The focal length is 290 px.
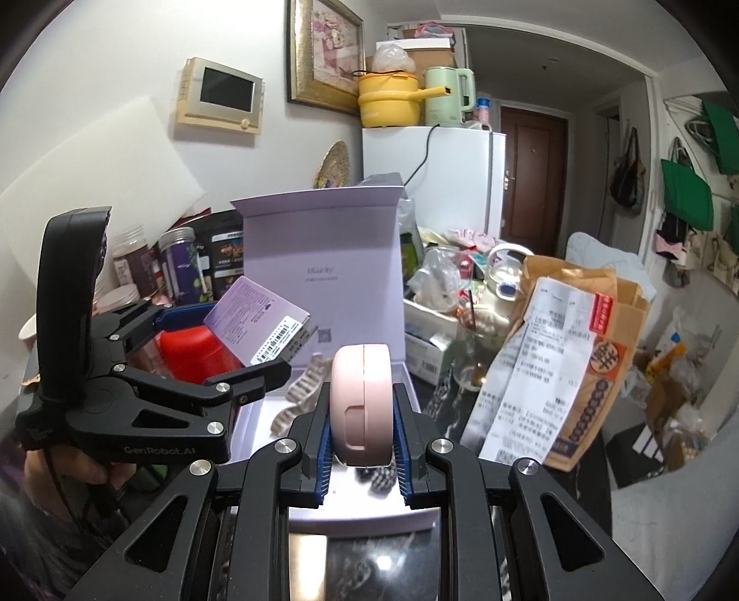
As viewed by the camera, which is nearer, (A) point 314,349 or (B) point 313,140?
(A) point 314,349

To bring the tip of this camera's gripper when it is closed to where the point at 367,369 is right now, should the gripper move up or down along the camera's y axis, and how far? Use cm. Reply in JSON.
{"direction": "up", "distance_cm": 1.8}

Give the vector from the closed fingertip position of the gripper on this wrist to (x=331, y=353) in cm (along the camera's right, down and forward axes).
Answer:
(-4.6, 1.7, 26.4)

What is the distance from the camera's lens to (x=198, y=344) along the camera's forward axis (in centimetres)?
29.8

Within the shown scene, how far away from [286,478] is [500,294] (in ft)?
1.444

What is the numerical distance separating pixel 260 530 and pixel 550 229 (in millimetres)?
4068

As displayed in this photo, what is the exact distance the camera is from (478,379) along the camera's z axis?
417 mm

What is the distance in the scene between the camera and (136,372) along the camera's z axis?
108mm

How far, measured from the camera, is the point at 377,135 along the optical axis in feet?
2.840

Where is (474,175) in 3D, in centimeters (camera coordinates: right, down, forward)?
(37.2, -47.2, 82.5)

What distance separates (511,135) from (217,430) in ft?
13.110

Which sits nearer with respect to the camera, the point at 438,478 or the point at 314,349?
the point at 438,478

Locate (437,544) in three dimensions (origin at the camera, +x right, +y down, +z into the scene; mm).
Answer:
(77, 241, 220)

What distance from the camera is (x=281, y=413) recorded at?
0.358 m

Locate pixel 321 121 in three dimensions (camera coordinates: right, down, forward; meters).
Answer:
(-0.142, -0.645, 0.779)

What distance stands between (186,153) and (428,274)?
0.517m

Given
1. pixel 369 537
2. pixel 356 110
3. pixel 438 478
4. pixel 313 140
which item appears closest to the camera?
pixel 438 478

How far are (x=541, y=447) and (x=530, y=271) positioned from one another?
189 millimetres

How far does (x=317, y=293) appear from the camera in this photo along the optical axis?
1.263ft

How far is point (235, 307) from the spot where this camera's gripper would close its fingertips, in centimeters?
12.5

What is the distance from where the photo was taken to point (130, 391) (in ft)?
0.311

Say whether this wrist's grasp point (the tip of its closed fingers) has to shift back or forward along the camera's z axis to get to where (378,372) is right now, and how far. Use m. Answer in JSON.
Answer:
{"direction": "back", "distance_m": 0.035}

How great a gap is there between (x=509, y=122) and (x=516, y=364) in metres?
3.814

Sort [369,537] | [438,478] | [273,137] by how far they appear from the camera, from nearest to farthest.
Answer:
[438,478] → [369,537] → [273,137]

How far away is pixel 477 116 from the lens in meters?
0.836

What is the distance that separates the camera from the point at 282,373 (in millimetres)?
158
